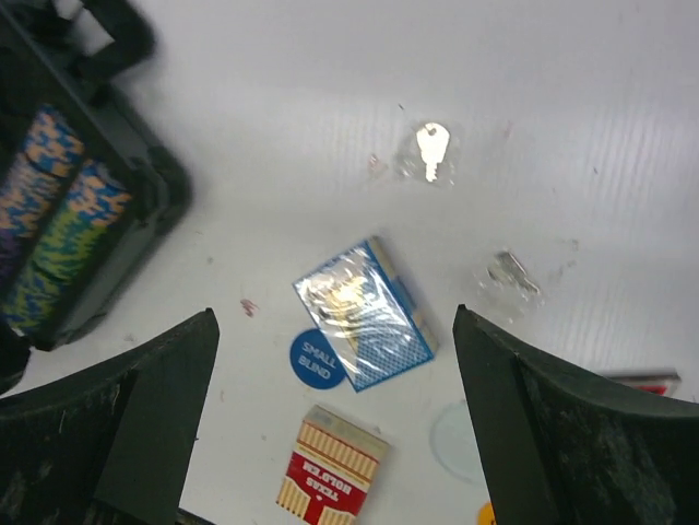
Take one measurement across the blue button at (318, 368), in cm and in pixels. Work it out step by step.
Actual span: about 4.8 cm
Edges: (297, 336), (331, 388)
Apparent span = sqrt((331 - 297)^2 + (388 - 336)^2) = 62 px
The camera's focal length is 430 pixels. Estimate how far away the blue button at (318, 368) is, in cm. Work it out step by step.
Distance from the camera = focal length * actual span / apparent span = 430 * 4.8 / 62 = 33.3 cm
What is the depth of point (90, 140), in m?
0.298
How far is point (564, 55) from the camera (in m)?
0.236
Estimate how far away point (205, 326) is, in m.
0.138
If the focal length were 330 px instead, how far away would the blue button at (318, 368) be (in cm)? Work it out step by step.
Distance from the camera = focal length * actual span / apparent span = 330 * 4.8 / 62 = 25.5 cm
